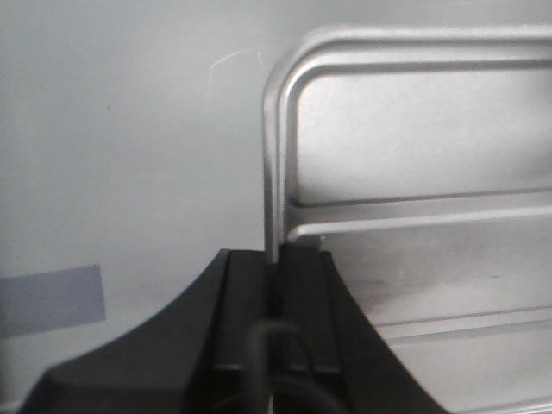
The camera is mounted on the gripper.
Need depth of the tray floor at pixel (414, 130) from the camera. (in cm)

Estimated at 13.3 centimetres.

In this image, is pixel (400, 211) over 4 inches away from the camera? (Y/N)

Y

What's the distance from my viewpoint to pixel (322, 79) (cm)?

Estimated at 11.6 centimetres.

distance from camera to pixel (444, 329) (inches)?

The depth is 6.3 inches.

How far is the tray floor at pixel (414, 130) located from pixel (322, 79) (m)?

Best guess: 0.037 metres.

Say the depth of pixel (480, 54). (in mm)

That's 122 millimetres.

